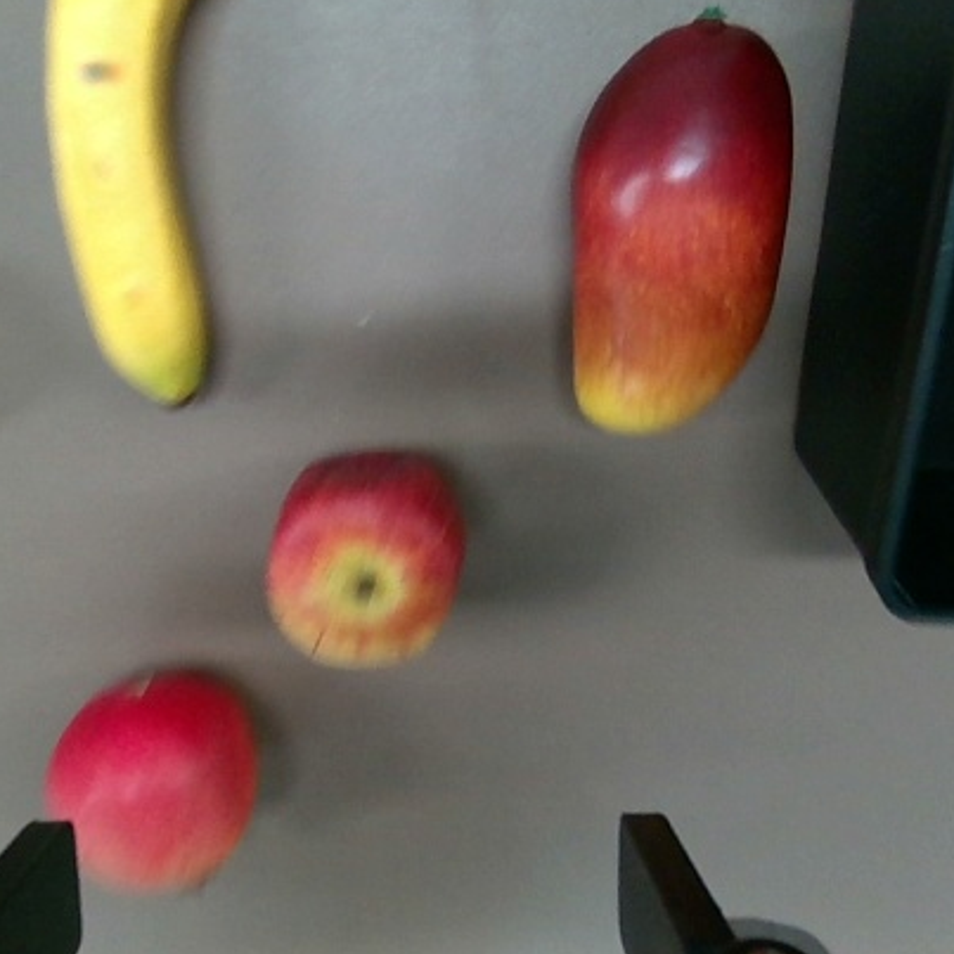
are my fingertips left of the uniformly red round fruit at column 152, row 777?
No
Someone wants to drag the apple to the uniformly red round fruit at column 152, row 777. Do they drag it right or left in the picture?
Left
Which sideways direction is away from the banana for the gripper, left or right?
Right
